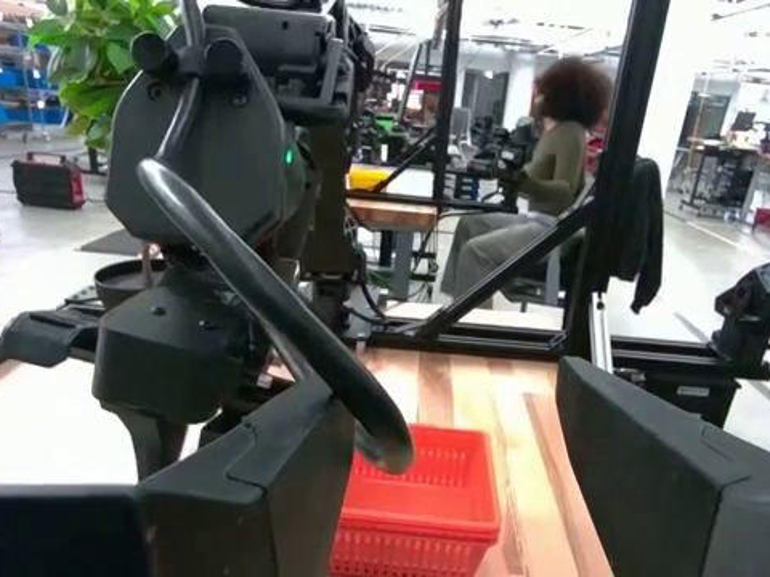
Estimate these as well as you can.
In which direction and by how much should the end effector translate sideways to align with the red basket located at (421, 518)? (Unit: meters)

Left by 0.009 metres.

How far ahead, along the approach direction, is the red basket located at (421, 518) from the gripper fingers? (Unit: meters)

0.180 metres.

